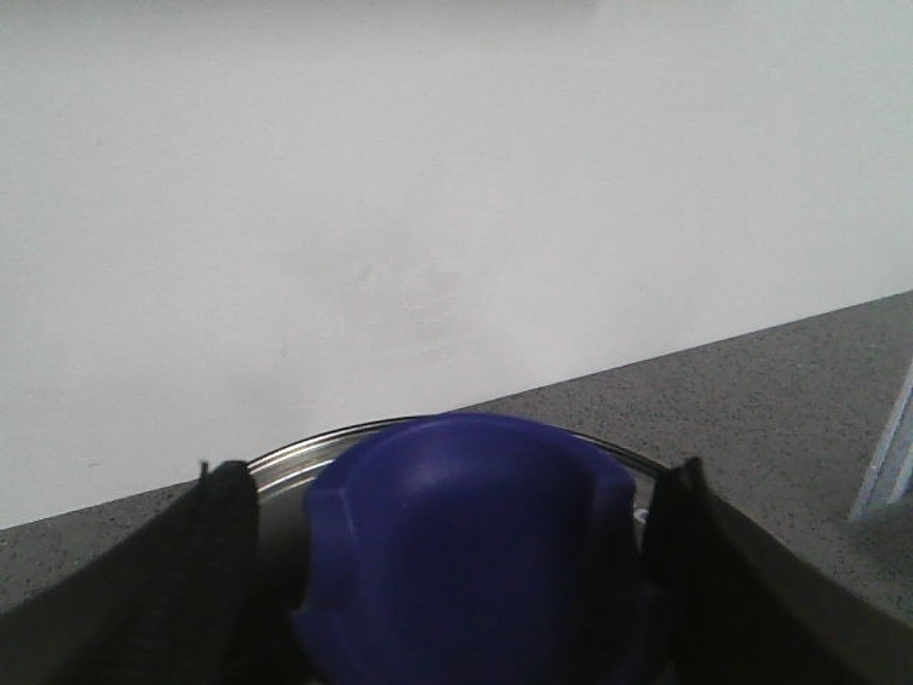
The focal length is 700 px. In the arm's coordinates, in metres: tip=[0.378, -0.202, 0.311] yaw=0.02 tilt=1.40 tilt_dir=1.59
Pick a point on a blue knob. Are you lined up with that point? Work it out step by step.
Blue knob: pixel (465, 551)
Going straight down, the gripper lands at: (453, 545)
Error right in the image ≈ 0.002 m
Error up in the image ≈ -0.001 m
Image right, in the arm's axes = (cos(yaw), sin(yaw)) = (cos(0.02), sin(0.02)) = (1.000, 0.020)
Image up, in the arm's axes = (-sin(yaw), cos(yaw)) = (-0.020, 1.000)
Move = error right × image right + error up × image up = 0.002 × (1.000, 0.020) + (-0.001) × (-0.020, 1.000) = (0.002, -0.001) m
New position = tip + move = (0.378, -0.202) + (0.002, -0.001) = (0.380, -0.203) m
Length of the move = √(0.002² + (-0.001)²) = 0.002 m
Lined up (within 0.02 m)? 0.002 < 0.02, so yes
